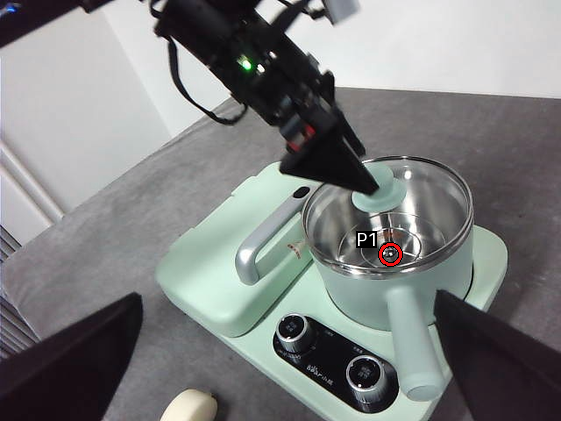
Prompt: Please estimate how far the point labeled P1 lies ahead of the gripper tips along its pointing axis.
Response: 23.3 cm more.

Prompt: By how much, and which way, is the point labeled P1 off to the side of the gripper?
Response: From here, 9.8 cm right.

